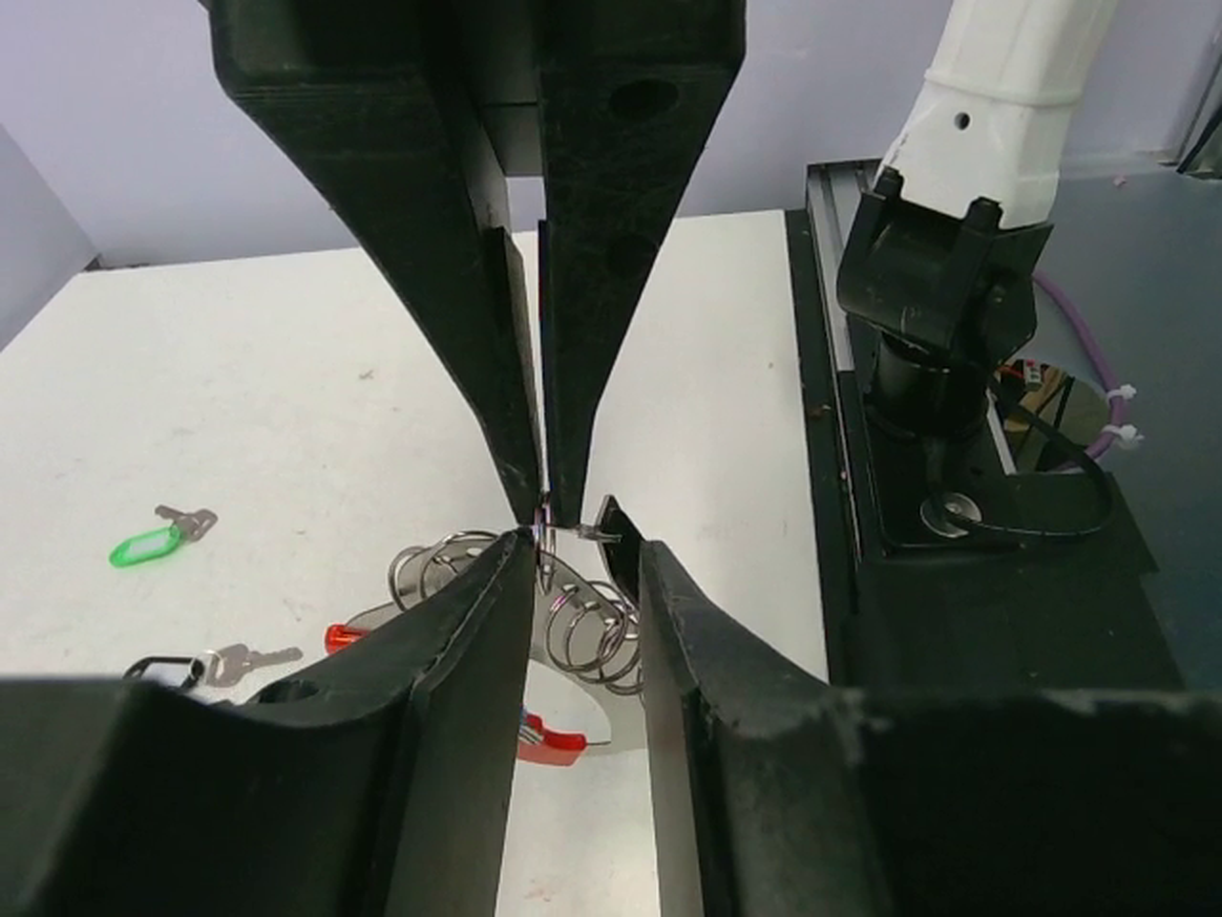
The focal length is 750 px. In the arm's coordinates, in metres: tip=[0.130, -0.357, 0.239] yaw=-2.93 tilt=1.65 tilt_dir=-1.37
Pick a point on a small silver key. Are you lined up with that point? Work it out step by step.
Small silver key: pixel (235, 660)
Going straight down, the gripper lands at: (581, 553)
Error right in the image ≈ -0.241 m
Error up in the image ≈ 0.115 m (measured parallel to the ground, though from here the point appears below the landing spot)
Image right, in the arm's axes = (cos(yaw), sin(yaw)) = (cos(-2.93), sin(-2.93)) = (-0.978, -0.210)
Image up, in the arm's axes = (-sin(yaw), cos(yaw)) = (0.210, -0.978)
Move = error right × image right + error up × image up = -0.241 × (-0.978, -0.210) + 0.115 × (0.210, -0.978) = (0.260, -0.062) m
Target = tip + move = (0.130, -0.357) + (0.260, -0.062) = (0.390, -0.419) m
Length of the move = √(0.260² + (-0.062)²) = 0.267 m
Lined up (within 0.02 m)? 0.267 ≥ 0.02, so no
